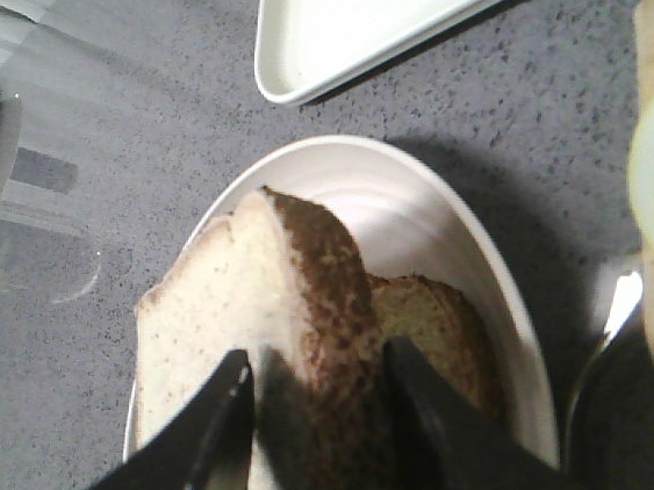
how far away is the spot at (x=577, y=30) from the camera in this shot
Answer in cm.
It's about 16.8 centimetres away.
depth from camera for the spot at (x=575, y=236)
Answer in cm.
I'd say 15.5 centimetres.
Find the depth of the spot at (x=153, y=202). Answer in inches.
It's about 14.1 inches away.
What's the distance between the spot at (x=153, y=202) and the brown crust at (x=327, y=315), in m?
I get 0.276 metres.
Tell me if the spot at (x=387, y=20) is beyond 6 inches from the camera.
yes
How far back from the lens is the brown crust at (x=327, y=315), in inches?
Depth: 4.2 inches.
